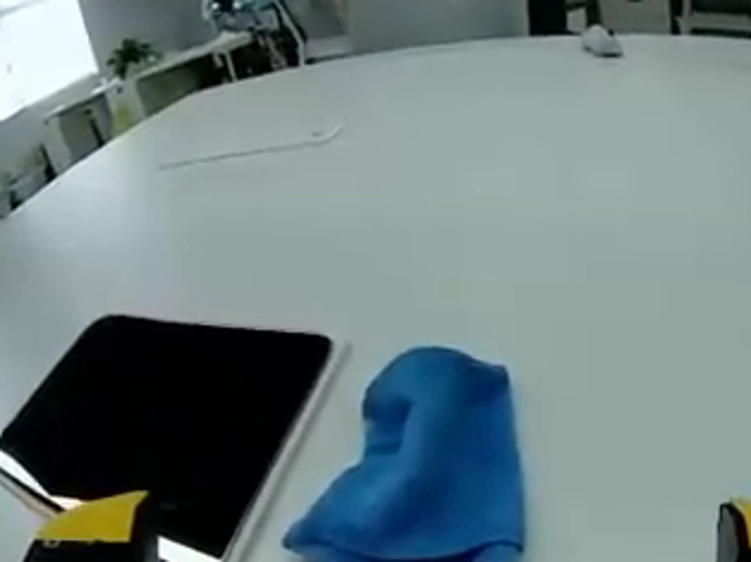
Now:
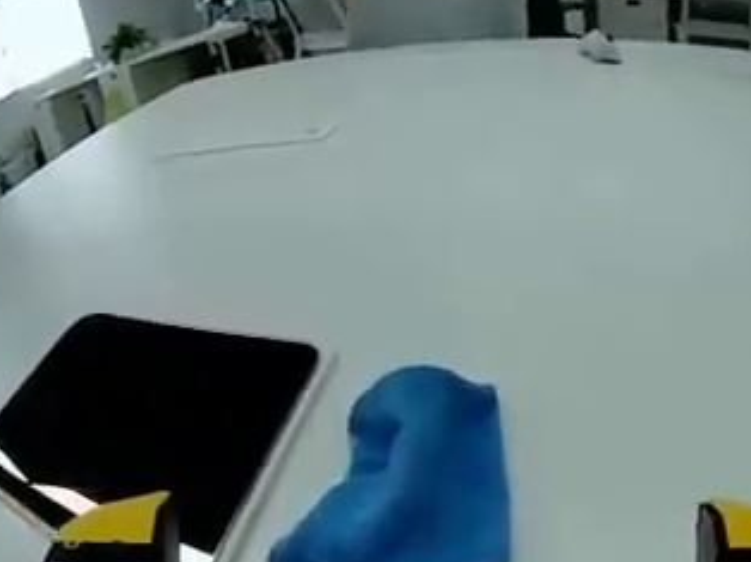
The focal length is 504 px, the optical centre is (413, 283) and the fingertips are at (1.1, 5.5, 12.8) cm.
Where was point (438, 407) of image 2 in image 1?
[449, 385]
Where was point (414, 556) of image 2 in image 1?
[428, 532]
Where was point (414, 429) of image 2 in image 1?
[426, 407]
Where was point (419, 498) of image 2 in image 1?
[432, 476]
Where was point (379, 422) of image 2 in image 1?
[391, 404]
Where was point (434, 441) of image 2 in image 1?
[445, 418]
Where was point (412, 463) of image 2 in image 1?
[424, 441]
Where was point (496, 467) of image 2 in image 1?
[508, 443]
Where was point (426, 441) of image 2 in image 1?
[438, 418]
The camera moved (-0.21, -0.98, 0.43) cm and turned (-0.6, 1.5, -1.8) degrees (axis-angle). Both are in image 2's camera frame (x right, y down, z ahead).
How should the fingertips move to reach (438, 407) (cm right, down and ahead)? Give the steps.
In image 1: (449, 385)
Lens distortion: small
Without the rotation = (449, 385) rotated by (0.6, -1.5, 1.8) degrees = (433, 380)
Shift in y = 380 - 407 = -27 px
Pixels from centre = 380 - 283 = 97 px
Depth = (focal length * move down - pixels from centre * move ahead) / shift = (504 * (-0.98) - 97 * 0.43) / (-27) = (-493.92 - 41.71) / (-27) = -535.63 / (-27) = 19.8 cm
Right of the camera = (x - centre x) * depth / focal length = (438 - 413) * 19.8 / 504 = 1.0 cm
Down from the camera = (y - centre y) * depth / focal length = (407 - 283) * 19.8 / 504 = 4.9 cm
From the fingertips = (right, down, depth) - fingertips = (1.0, 4.9, 19.8) - (1.1, 5.5, 12.8) = (-0.1, -0.6, 7.0) cm
Would closing now pinch that exact spot? no
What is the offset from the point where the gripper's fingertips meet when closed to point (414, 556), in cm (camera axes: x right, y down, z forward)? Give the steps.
In image 1: (428, 532)
Lens distortion: too large to triangulate
Depth by eye ≈ 16.5 cm
Right of the camera ≈ 0.0 cm
Down from the camera ≈ 10.0 cm
From the fingertips = (right, down, depth) - fingertips = (0.0, 10.0, 16.5) - (1.1, 5.5, 12.8) = (-1.1, 4.5, 3.7) cm
Would closing now pinch that exact spot? no
